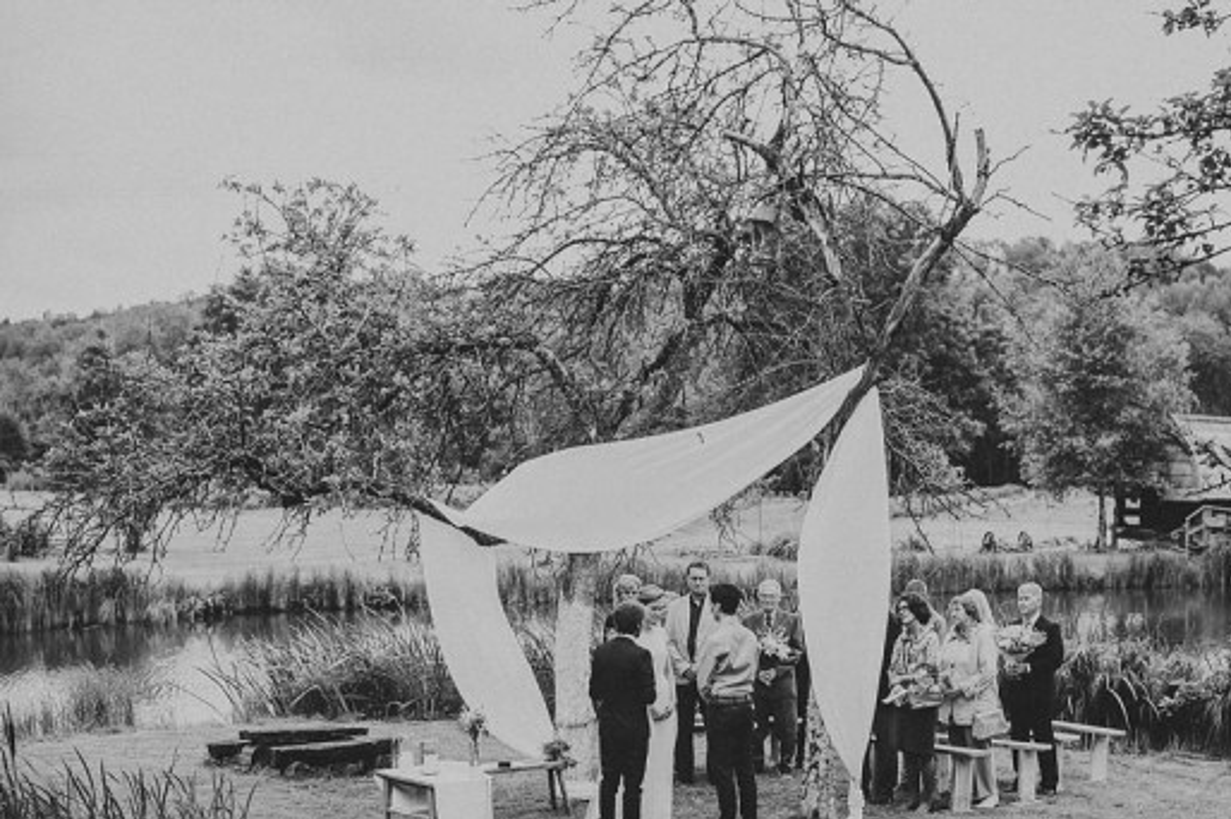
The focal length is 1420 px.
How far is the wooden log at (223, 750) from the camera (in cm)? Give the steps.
Opposite edges: (205, 750), (246, 746)
Real size ≈ 34.5 cm
Size in the image = √((246 - 205)² + (750 - 746)²) = 41 px
Depth = focal length × real size / size in the image = 1420 × 34.5 / 41 = 1194.9 cm
